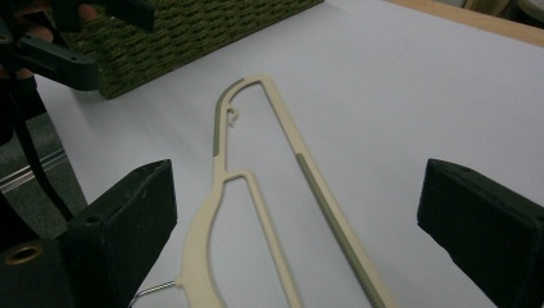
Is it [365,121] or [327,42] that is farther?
[327,42]

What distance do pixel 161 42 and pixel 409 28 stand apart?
33.3 centimetres

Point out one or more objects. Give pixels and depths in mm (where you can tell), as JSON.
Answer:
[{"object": "hanger", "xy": [200, 234]}, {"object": "basket", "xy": [194, 31], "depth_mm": 356}]

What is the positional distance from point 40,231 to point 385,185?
3.588 ft

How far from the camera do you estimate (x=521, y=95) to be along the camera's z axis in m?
0.28

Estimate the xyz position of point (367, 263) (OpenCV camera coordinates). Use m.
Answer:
(0.065, 0.075, 0.189)

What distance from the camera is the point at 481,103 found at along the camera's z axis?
0.28 m

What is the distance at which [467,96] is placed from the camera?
0.945 ft

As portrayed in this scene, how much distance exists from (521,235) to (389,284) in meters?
0.14

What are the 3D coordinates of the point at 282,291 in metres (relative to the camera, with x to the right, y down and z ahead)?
(0.008, 0.091, 0.183)

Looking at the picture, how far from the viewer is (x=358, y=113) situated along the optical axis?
0.941 ft

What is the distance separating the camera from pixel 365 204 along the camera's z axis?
219 millimetres

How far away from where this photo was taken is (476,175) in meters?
0.08

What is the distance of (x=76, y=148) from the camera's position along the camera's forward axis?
0.952 feet

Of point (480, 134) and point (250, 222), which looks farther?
point (480, 134)

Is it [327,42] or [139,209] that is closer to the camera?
[139,209]

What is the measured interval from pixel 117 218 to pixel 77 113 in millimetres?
335

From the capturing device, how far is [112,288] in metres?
0.06
